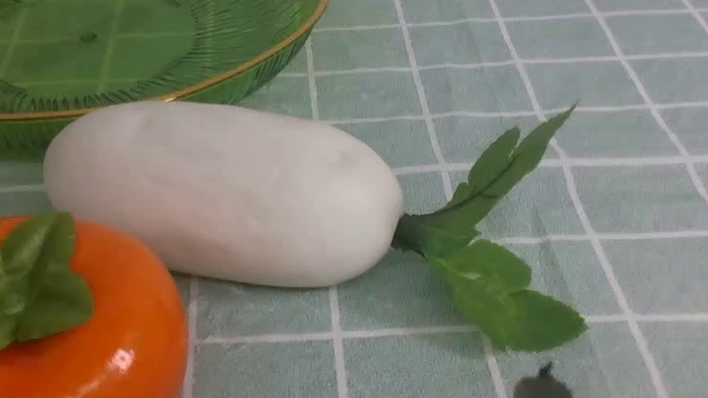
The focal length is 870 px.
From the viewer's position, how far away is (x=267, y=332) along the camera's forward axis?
282mm

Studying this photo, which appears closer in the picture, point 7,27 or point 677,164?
point 677,164

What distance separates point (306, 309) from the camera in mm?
290

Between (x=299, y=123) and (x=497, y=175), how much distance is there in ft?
0.22

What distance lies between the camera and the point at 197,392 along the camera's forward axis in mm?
263

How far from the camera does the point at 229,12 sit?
43.8 cm

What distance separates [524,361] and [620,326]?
3.5 cm

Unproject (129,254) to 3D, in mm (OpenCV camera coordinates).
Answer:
(-62, 15, 235)

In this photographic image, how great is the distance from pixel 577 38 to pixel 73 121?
0.792 feet

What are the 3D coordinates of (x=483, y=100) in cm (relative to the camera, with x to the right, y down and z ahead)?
(5.6, -4.3, 38.5)

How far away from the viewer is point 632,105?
0.38 metres

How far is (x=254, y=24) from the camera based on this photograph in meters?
0.43

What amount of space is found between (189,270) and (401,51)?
17.8 cm

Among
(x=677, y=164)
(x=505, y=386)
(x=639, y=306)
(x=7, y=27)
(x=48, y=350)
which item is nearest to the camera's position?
(x=48, y=350)

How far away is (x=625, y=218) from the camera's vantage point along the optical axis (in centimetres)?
32.6

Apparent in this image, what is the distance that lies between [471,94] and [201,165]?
0.524 ft

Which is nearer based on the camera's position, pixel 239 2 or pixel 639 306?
pixel 639 306

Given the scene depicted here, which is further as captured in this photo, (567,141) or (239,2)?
(239,2)

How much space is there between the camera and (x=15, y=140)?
324mm

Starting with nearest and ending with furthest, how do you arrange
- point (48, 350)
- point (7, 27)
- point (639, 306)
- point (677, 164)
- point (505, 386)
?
point (48, 350), point (505, 386), point (639, 306), point (677, 164), point (7, 27)

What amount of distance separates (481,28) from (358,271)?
19.4 centimetres

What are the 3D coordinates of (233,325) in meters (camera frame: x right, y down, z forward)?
(-0.040, 0.042, 0.284)

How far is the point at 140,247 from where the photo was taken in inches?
9.56
